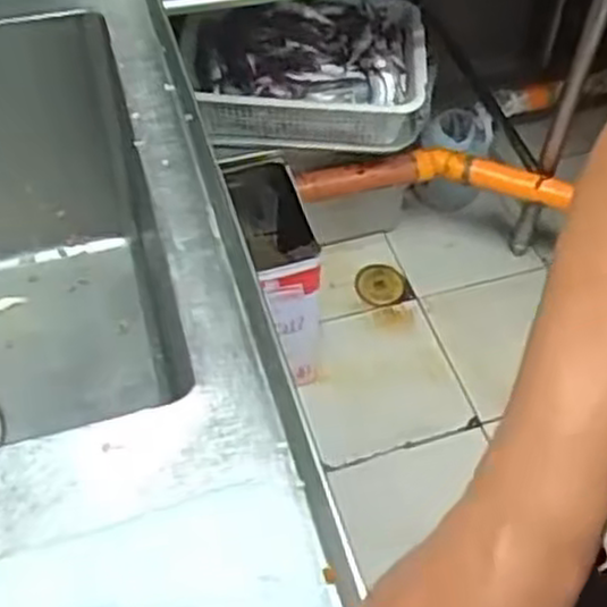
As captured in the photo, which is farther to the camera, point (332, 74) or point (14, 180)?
point (332, 74)

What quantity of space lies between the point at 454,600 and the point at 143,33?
707 mm

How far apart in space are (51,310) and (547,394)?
0.85 meters

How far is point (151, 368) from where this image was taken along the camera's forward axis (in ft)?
3.48

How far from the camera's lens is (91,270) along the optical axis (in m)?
1.15

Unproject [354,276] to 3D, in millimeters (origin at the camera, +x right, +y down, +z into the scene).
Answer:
(104, -56, 1740)

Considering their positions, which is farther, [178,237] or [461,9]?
[461,9]

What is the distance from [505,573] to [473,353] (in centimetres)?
129.8

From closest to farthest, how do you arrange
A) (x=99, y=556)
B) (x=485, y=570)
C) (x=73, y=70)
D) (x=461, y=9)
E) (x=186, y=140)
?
(x=485, y=570) < (x=99, y=556) < (x=186, y=140) < (x=73, y=70) < (x=461, y=9)

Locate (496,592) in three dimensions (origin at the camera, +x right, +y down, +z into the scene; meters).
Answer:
(0.076, 0.112, 0.347)

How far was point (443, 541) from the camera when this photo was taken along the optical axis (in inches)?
14.48

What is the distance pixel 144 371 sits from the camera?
105.8cm

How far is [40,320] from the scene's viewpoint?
43.52 inches

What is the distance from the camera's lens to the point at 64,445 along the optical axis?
1.977ft

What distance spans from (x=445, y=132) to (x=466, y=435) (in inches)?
24.25

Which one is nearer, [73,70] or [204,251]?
[204,251]

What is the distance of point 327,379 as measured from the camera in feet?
5.15

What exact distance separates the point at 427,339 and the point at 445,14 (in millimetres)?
663

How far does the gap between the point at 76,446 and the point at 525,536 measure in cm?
34.8

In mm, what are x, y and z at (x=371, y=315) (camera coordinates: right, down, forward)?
(133, 22, 1676)

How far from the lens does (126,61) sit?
869 mm

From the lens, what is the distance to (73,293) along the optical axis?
3.677ft

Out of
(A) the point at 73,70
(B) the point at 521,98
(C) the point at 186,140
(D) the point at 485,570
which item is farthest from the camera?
(B) the point at 521,98
